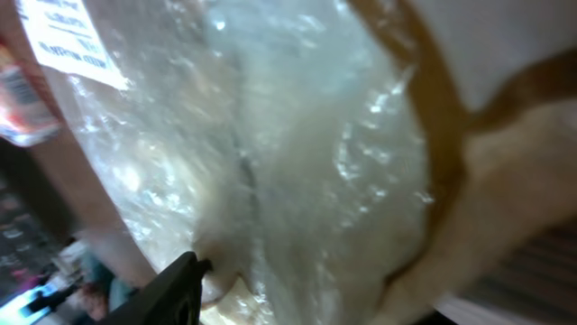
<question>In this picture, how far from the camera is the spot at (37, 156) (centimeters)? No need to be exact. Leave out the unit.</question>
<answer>38</answer>
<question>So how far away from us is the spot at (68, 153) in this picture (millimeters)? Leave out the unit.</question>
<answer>265</answer>
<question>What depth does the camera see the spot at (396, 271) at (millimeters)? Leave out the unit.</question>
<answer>89</answer>
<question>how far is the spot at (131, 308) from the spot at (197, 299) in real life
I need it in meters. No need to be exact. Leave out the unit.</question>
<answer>0.04</answer>
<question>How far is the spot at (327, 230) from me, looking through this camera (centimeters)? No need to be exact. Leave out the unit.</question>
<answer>9</answer>
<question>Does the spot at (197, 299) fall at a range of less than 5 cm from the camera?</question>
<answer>No</answer>
